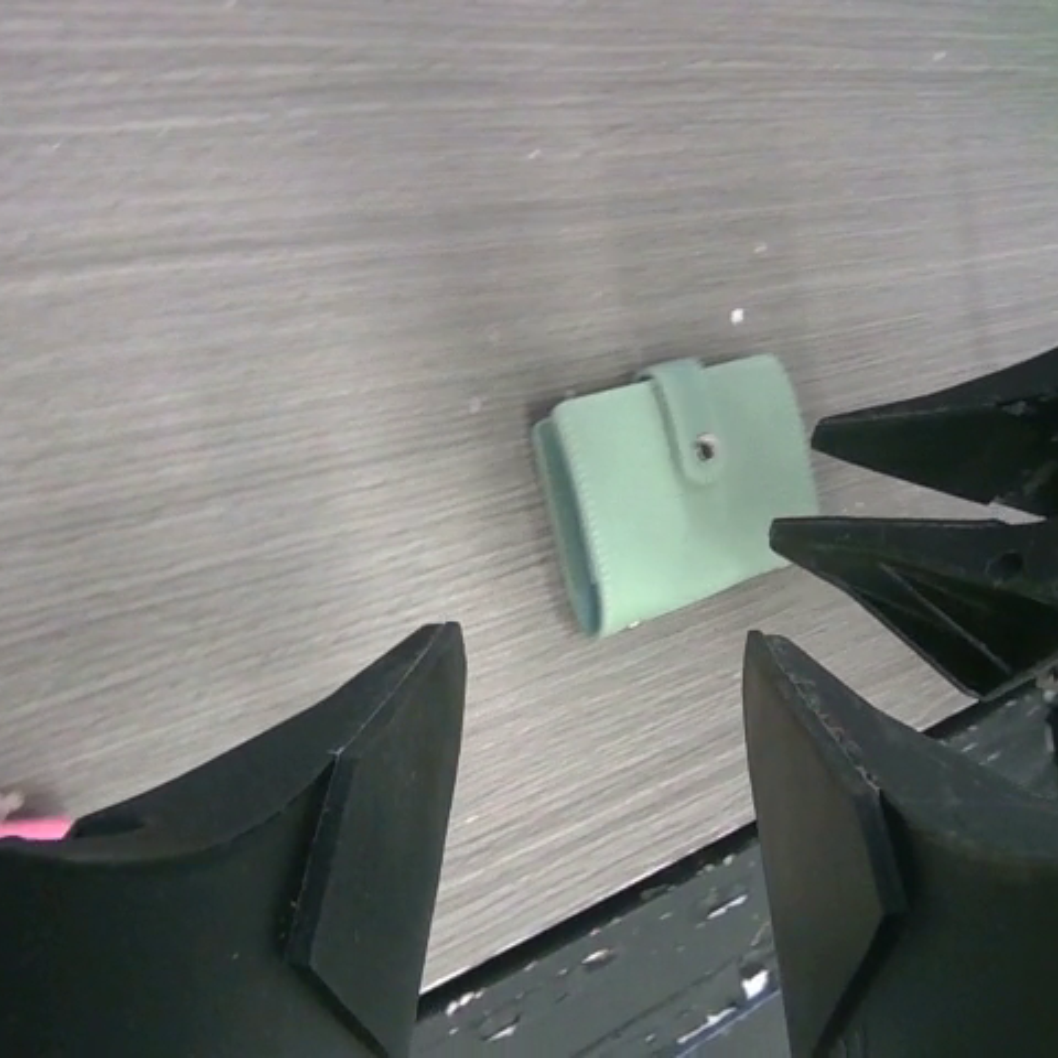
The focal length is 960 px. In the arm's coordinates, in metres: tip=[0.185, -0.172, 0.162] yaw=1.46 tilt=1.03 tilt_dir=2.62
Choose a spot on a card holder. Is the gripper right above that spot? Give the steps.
Card holder: at (673, 457)
Going straight down, the gripper lands at: (314, 608)
Offset right in the image ≈ 0.117 m
Offset up in the image ≈ 0.049 m
Image right, in the arm's axes = (cos(yaw), sin(yaw)) = (cos(1.46), sin(1.46)) = (0.111, 0.994)
Image up, in the arm's axes = (-sin(yaw), cos(yaw)) = (-0.994, 0.111)
Move = offset right × image right + offset up × image up = 0.117 × (0.111, 0.994) + 0.049 × (-0.994, 0.111) = (-0.036, 0.122) m
New position = tip + move = (0.185, -0.172) + (-0.036, 0.122) = (0.149, -0.050) m
Distance to move = √((-0.036)² + 0.122²) = 0.127 m
Lined up (within 0.02 m)? 0.127 ≥ 0.02, so no
